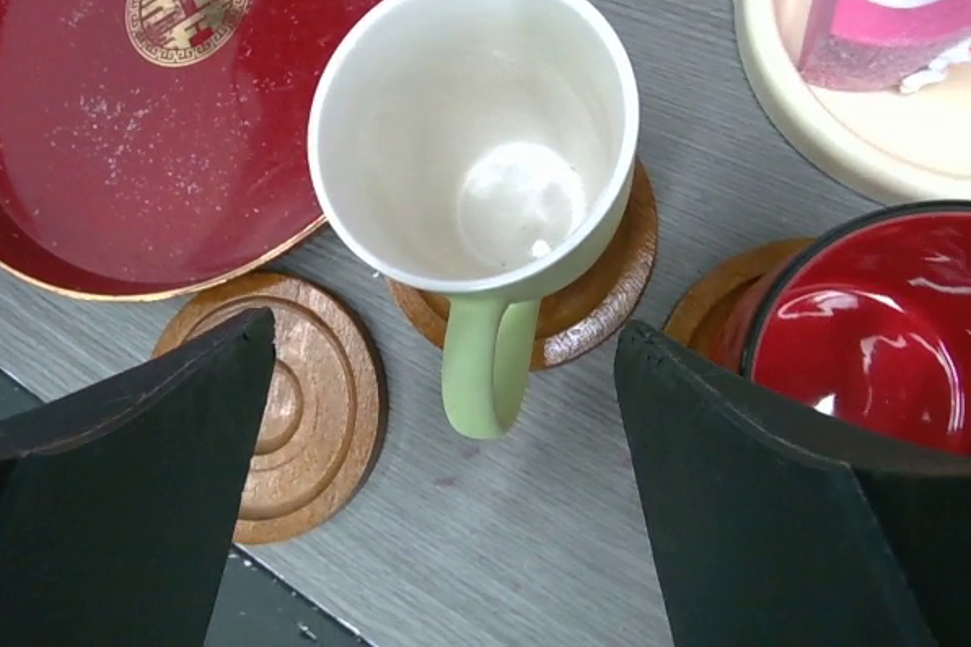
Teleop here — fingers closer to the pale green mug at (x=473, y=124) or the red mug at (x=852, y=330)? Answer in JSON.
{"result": "pale green mug"}
